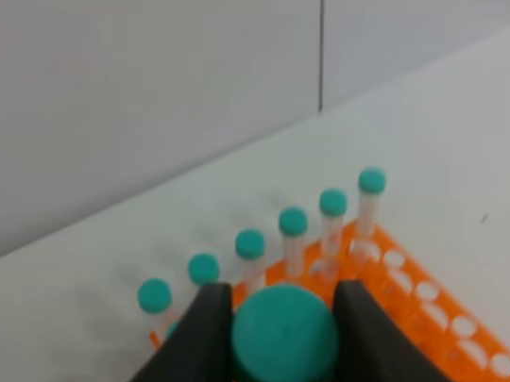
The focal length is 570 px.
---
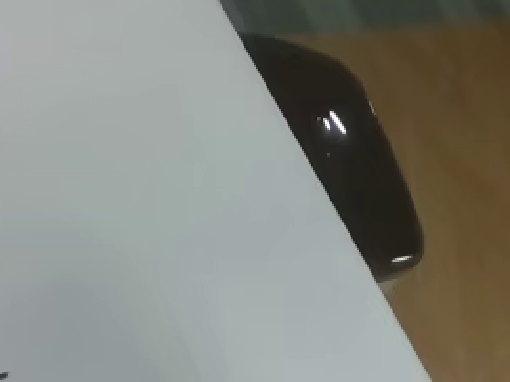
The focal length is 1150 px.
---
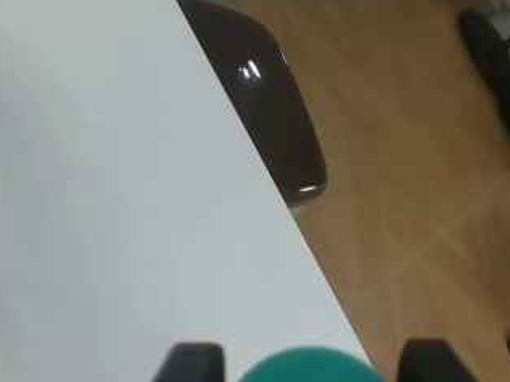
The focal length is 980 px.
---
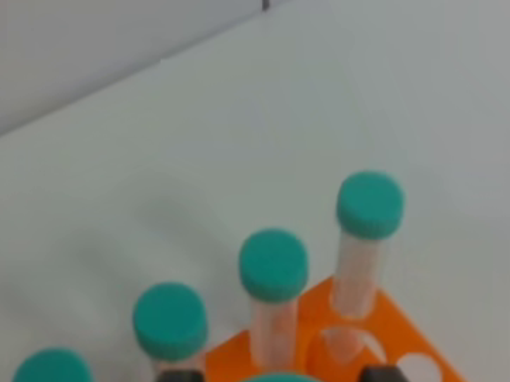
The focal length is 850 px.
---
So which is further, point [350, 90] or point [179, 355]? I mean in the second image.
point [350, 90]
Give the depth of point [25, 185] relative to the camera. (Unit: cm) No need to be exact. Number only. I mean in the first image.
55
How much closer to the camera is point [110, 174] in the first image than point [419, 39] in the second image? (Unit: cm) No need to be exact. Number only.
208
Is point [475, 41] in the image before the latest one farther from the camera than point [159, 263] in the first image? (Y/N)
Y
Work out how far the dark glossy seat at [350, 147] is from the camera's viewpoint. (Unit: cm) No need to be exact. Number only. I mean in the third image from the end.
121
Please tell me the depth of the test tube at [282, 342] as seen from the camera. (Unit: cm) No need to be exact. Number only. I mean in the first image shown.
11
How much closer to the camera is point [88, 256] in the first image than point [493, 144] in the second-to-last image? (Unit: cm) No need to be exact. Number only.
262
